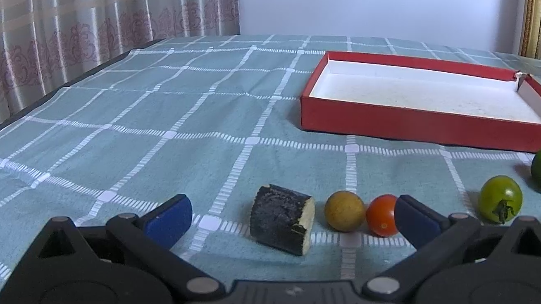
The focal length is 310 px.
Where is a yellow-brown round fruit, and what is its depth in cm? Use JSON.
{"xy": [344, 208], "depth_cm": 17.4}
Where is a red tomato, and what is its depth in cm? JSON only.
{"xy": [381, 210], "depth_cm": 16.9}
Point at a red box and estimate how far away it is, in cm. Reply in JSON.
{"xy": [530, 112], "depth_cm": 32.5}
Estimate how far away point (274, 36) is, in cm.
67.8
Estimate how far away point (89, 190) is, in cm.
20.2
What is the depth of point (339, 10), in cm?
115.6
